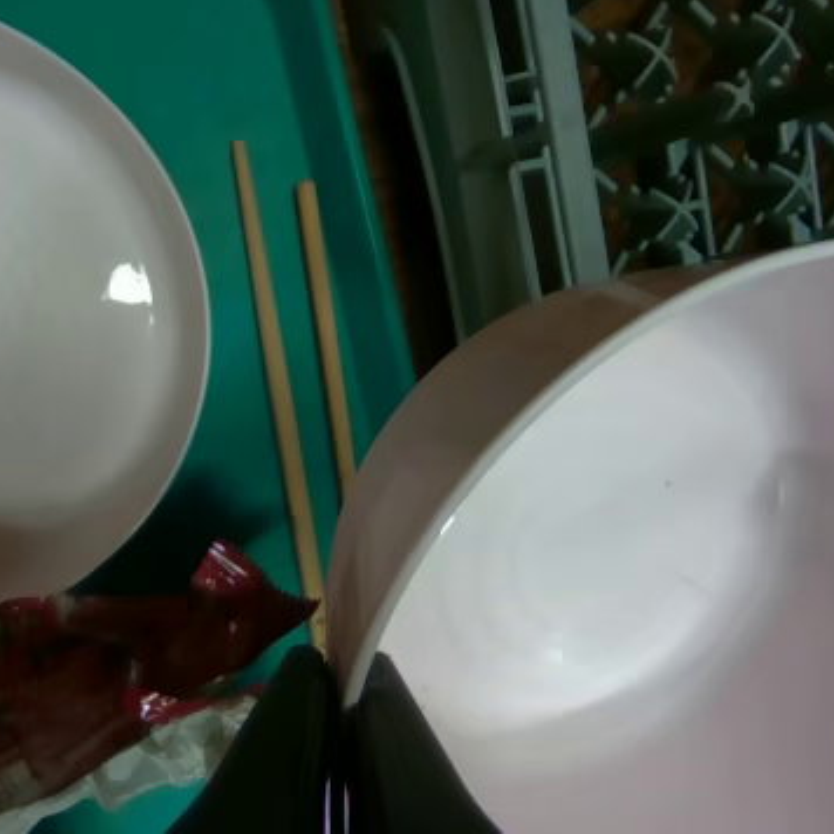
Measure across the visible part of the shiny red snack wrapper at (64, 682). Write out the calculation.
Real span ≈ 5.3 cm
Edges: (42, 597), (87, 772)
Span in pixels = √((87 − 42)² + (772 − 597)²) = 181 px
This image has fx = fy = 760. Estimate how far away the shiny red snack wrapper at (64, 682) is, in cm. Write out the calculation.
Distance = focal length × real span ÷ span in pixels = 760 × 5.3 ÷ 181 = 22.3 cm
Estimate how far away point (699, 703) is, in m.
0.14
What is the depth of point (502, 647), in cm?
14.2
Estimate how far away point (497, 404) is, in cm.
8.3
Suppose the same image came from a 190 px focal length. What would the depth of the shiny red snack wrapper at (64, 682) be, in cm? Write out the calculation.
Distance = focal length × real span ÷ span in pixels = 190 × 5.3 ÷ 181 = 5.6 cm
